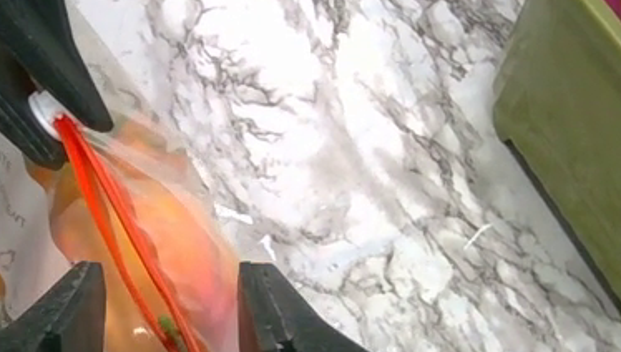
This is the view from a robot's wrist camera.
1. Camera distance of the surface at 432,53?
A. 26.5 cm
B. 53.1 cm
B
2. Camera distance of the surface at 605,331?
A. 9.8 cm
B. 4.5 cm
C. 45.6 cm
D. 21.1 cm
C
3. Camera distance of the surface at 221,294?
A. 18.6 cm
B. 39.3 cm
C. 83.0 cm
A
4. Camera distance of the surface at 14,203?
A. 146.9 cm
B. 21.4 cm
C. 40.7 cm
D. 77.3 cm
B
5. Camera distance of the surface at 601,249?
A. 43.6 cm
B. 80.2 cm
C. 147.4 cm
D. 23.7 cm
A
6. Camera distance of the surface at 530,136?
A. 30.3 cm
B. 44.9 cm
B
